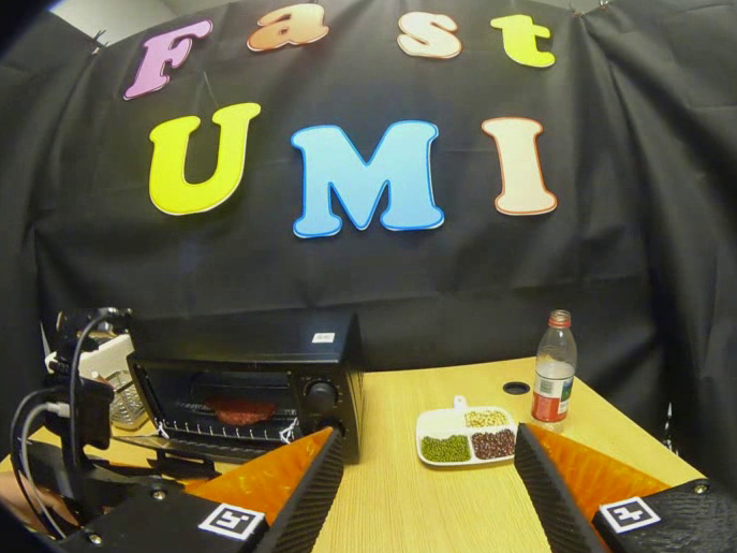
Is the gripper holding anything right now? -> No, the gripper's jaws are open and not holding anything.
Quick one: depth of the surface at (483, 104), in cm? -> Estimated at 71.6 centimeters.
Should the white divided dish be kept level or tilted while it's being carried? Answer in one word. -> Level
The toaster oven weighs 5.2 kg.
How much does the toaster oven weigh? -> The toaster oven weighs 5.2 kg.
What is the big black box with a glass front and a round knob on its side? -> A toaster oven
Please compute the straight-line distance between the wooden table at (430, 540) and the surface at (399, 172). Give it in cm. -> 75.1 centimeters
Which sits further from the lens, the surface at (224, 287) or the wooden table at (430, 540)? -> It's the surface at (224, 287).
